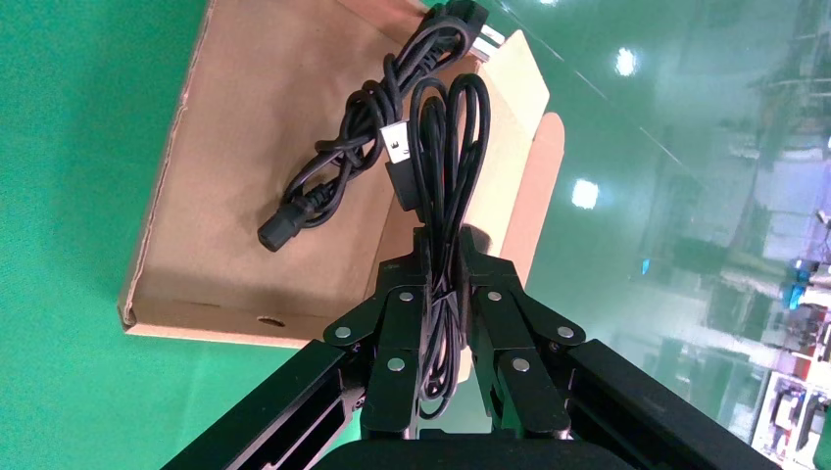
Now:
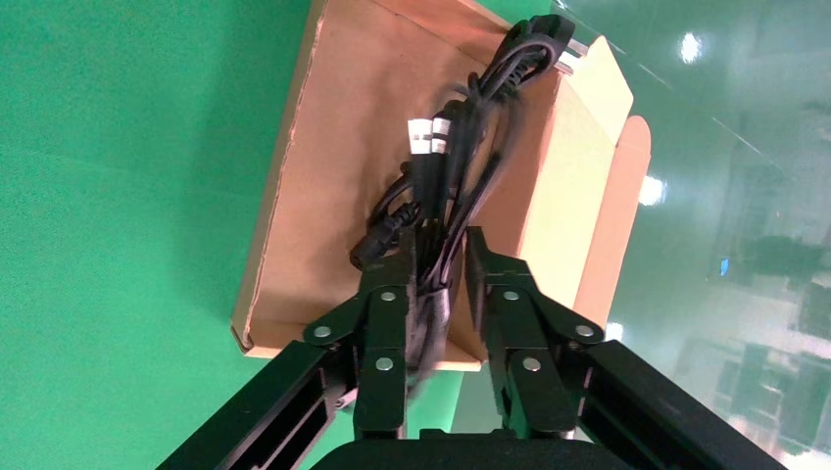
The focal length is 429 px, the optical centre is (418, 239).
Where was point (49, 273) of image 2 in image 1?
out of view
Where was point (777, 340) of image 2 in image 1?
[688, 334]
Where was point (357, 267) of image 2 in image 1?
[267, 248]
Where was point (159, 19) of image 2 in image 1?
out of view
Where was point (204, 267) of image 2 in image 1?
[85, 239]
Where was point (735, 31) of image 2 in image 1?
[659, 44]
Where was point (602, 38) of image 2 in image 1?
[520, 32]
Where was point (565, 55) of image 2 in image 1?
[481, 42]
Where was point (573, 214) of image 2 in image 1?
[496, 207]
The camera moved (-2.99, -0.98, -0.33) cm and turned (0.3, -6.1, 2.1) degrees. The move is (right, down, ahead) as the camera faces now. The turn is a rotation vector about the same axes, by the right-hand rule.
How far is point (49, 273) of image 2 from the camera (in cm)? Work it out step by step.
Same point in image 1: out of view, so can't triangulate
Depth ≈ 22.2 cm
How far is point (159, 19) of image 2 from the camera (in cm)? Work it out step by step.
Same point in image 1: out of view, so can't triangulate
Depth ≈ 23.3 cm
